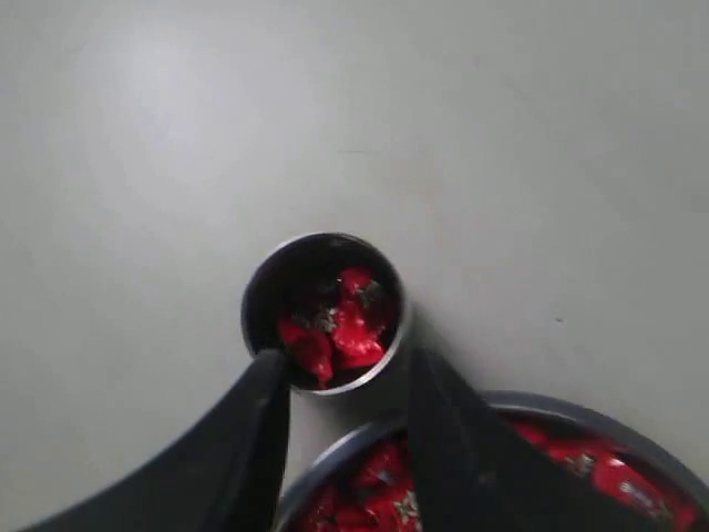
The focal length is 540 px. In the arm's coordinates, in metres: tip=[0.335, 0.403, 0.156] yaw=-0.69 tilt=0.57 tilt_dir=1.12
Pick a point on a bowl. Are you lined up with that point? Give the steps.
Bowl: pixel (308, 257)
Where the gripper would land: (380, 372)
Offset right in the image ~ -0.033 m
Offset up in the image ~ 0.048 m
Image right, in the arm's axes = (cos(yaw), sin(yaw)) = (cos(-0.69), sin(-0.69)) = (0.771, -0.637)
Image up, in the arm's axes = (-sin(yaw), cos(yaw)) = (0.637, 0.771)
Move = offset right * image right + offset up * image up = -0.033 * (0.771, -0.637) + 0.048 * (0.637, 0.771) = (0.005, 0.058) m
Goal = tip + move = (0.335, 0.403) + (0.005, 0.058) = (0.340, 0.461) m
Length of the move = sqrt(0.005**2 + 0.058**2) = 0.058 m
Lined up (within 0.02 m)? 0.058 >= 0.02, so no
